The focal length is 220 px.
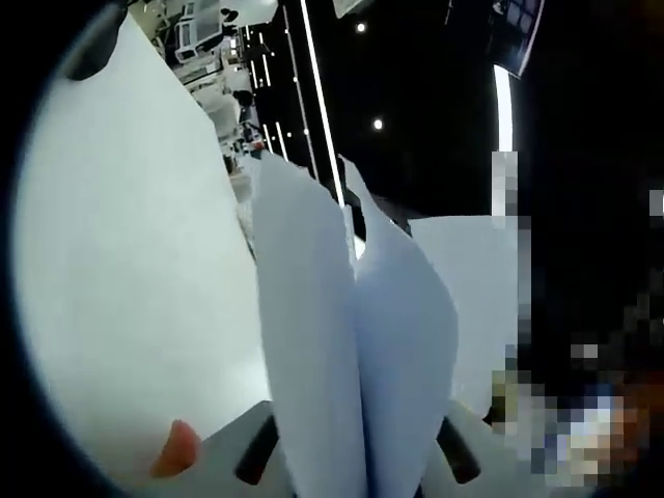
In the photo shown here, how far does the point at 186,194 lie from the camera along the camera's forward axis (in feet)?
0.63

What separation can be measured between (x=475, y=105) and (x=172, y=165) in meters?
2.55

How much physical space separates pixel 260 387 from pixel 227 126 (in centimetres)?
245.5

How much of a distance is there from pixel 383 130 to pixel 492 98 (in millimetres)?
1747

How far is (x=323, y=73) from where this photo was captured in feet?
10.29

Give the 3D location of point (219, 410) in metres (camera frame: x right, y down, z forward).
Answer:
(-0.074, 0.090, 0.081)

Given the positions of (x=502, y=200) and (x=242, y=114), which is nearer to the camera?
(x=502, y=200)

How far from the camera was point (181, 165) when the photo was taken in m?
0.19

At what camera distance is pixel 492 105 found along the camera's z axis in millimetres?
1505

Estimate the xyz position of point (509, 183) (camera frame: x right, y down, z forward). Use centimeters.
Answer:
(130.2, -54.9, 138.7)

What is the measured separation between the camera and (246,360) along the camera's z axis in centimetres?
17.5

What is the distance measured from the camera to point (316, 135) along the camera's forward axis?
457.8 centimetres

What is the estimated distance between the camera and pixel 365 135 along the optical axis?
10.559 feet

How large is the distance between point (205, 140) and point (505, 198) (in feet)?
6.58

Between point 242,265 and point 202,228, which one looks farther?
point 242,265

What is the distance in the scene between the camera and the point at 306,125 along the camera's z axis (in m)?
4.70

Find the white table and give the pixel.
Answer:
(134, 281)

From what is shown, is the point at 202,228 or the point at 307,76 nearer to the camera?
the point at 202,228
